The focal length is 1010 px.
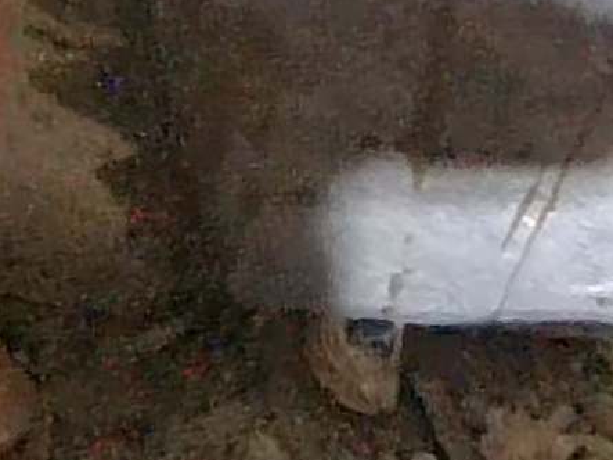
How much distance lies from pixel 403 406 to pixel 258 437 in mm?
128

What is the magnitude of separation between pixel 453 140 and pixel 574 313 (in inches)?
11.68

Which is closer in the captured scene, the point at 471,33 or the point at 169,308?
the point at 471,33

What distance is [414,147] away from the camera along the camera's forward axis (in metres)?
0.587

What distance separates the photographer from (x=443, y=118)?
1.813 feet

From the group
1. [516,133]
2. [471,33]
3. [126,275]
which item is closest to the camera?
[471,33]

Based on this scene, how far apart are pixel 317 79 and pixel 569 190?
0.180m

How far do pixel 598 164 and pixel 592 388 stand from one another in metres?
0.369

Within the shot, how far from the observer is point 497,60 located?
0.496 metres

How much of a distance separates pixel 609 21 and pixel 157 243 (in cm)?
49.3

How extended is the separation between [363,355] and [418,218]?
0.774 ft

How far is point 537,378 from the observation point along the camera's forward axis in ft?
2.931

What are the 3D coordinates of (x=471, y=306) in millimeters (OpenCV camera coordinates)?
(136, 64, 827)

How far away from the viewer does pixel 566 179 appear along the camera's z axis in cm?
60.5

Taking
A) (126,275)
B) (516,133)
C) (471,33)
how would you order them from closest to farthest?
(471,33)
(516,133)
(126,275)

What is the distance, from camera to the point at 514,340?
916 millimetres

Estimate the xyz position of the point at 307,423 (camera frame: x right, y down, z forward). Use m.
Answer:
(0.002, 0.166, 0.876)

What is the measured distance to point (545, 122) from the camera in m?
0.545

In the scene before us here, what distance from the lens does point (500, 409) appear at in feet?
2.855

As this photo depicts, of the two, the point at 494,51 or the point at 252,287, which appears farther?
the point at 252,287

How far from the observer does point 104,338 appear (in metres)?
0.855

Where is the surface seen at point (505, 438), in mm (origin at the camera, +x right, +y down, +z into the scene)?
(172, 179, 863)

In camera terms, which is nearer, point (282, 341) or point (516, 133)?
point (516, 133)
